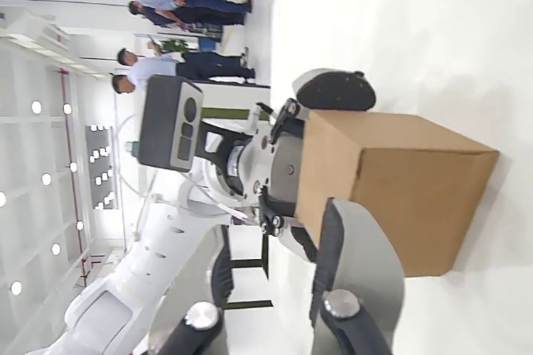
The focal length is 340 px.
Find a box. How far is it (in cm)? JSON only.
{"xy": [419, 175], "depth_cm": 17.4}
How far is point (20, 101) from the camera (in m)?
5.400
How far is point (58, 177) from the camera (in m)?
6.295
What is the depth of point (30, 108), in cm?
561.7
